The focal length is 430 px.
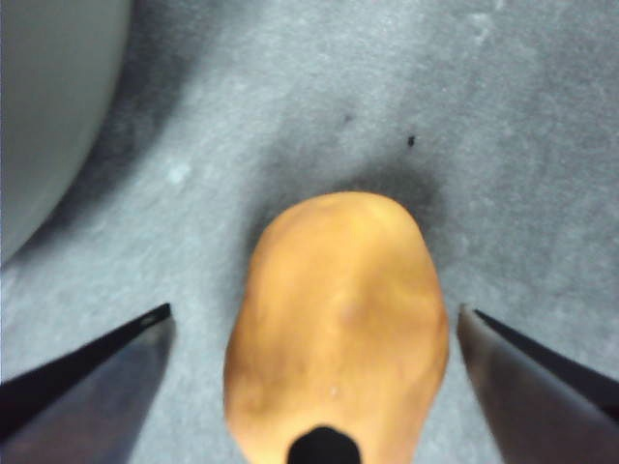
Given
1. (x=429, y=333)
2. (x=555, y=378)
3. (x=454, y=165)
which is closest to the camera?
(x=555, y=378)

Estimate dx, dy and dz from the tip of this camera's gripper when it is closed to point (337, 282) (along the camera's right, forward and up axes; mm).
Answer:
(5, -25, 13)

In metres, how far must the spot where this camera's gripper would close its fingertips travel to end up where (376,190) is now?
0.053

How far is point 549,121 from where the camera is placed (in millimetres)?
155

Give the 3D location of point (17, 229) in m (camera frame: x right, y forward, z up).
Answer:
(-0.091, 0.134, 0.000)

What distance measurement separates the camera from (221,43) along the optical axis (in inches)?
6.45

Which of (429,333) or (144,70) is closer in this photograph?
(429,333)

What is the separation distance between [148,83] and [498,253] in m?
0.145

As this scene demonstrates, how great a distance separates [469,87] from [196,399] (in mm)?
155

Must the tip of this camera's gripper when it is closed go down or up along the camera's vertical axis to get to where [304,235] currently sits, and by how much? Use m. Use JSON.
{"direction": "up", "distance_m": 0.025}

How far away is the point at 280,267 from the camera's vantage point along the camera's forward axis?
11.6cm

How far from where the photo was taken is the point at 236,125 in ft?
0.539

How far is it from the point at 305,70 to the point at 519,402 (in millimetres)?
127

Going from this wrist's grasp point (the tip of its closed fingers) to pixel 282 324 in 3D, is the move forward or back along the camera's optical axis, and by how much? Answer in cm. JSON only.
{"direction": "back", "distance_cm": 2.2}

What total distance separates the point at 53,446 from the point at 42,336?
11.2cm

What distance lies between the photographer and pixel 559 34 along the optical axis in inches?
6.06

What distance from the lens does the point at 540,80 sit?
0.508ft

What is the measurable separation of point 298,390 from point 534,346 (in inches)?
2.26

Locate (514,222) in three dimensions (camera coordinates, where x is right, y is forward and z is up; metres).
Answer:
(0.070, 0.157, 0.003)

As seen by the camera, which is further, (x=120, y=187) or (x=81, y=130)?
(x=120, y=187)

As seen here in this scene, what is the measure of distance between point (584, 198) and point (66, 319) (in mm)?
199

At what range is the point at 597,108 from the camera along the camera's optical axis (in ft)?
0.503

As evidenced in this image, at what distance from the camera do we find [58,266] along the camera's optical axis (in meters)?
0.172

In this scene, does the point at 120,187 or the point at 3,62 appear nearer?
the point at 3,62

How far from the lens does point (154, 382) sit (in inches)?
4.59

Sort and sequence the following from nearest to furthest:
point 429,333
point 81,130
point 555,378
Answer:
point 555,378
point 429,333
point 81,130

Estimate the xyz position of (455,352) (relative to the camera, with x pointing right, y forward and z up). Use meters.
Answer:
(0.050, 0.160, -0.045)
